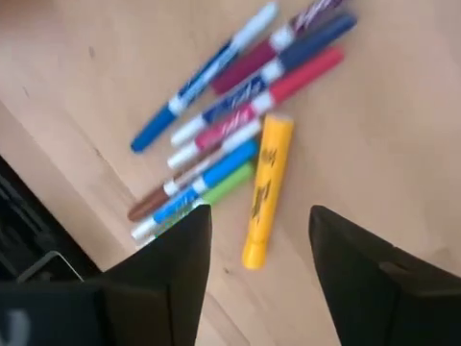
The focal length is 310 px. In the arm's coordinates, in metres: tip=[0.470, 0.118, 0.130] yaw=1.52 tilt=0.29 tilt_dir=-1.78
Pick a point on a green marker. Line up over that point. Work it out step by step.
Green marker: pixel (216, 193)
Spot straight below the gripper: (300, 147)
Error right in the image ≈ -0.060 m
Error up in the image ≈ -0.038 m
Image right, in the arm's axes = (cos(yaw), sin(yaw)) = (cos(1.52), sin(1.52)) = (0.051, 0.999)
Image up, in the arm's axes = (-sin(yaw), cos(yaw)) = (-0.999, 0.051)
Move = error right · image right + error up · image up = -0.060 · (0.051, 0.999) + (-0.038) · (-0.999, 0.051) = (0.035, -0.062) m
Target = tip + move = (0.470, 0.118) + (0.035, -0.062) = (0.505, 0.056) m
Distance to move = √(0.035² + (-0.062)²) = 0.071 m
Lined up before moving (within 0.02 m)? 0.071 ≥ 0.02, so no
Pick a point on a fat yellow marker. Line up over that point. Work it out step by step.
Fat yellow marker: pixel (278, 123)
Spot straight below the gripper: (300, 147)
Error right in the image ≈ -0.014 m
Error up in the image ≈ 0.019 m
Image right, in the arm's axes = (cos(yaw), sin(yaw)) = (cos(1.52), sin(1.52)) = (0.051, 0.999)
Image up, in the arm's axes = (-sin(yaw), cos(yaw)) = (-0.999, 0.051)
Move = error right · image right + error up · image up = -0.014 · (0.051, 0.999) + 0.019 · (-0.999, 0.051) = (-0.020, -0.013) m
Target = tip + move = (0.470, 0.118) + (-0.020, -0.013) = (0.450, 0.105) m
Distance to move = √((-0.020)² + (-0.013)²) = 0.024 m
Lined up before moving (within 0.02 m)? 0.024 ≥ 0.02, so no
